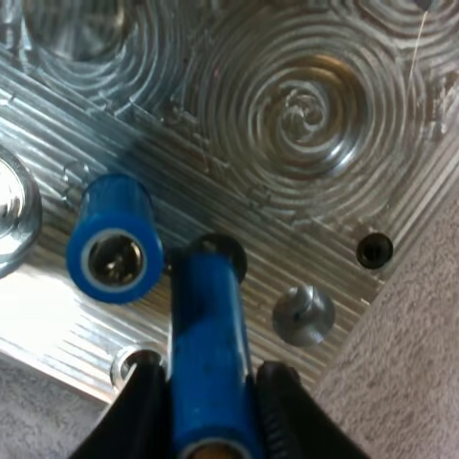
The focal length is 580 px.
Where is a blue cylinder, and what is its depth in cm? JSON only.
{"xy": [211, 380], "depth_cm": 9.7}
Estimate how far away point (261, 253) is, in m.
0.159
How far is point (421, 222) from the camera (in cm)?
16.2
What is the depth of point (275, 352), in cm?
16.6
